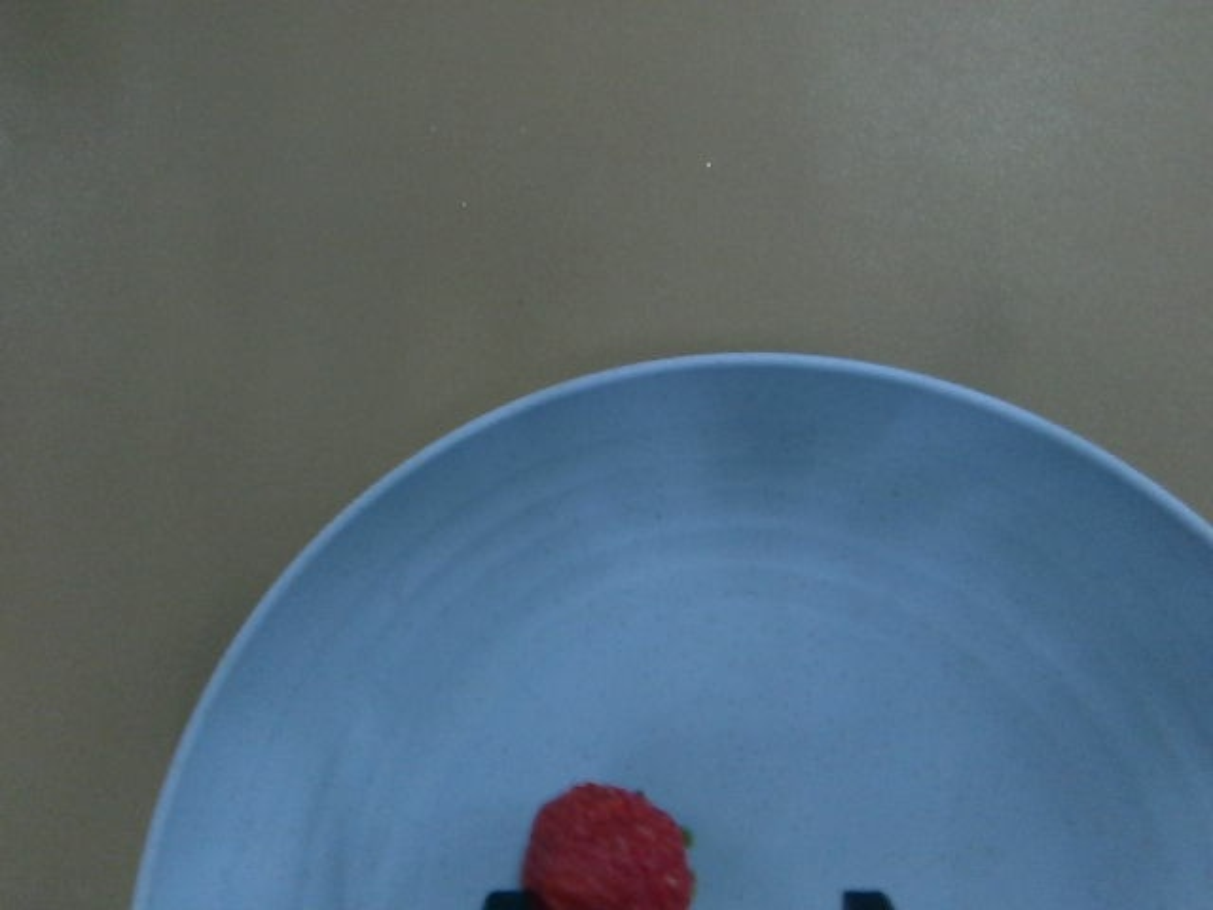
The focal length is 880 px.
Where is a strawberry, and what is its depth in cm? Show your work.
Position in the image: (609, 852)
Edges: (527, 846), (688, 846)
Size in pixels = 688 - 527 = 161 px
Actual size: about 3.0 cm
Depth = focal length * actual size / size in pixels = 880 * 3.0 / 161 = 16.4 cm
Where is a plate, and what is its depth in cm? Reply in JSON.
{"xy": [760, 569], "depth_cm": 18.3}
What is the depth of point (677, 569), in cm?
18.5
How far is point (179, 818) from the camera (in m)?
0.165
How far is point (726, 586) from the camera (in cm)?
18.3
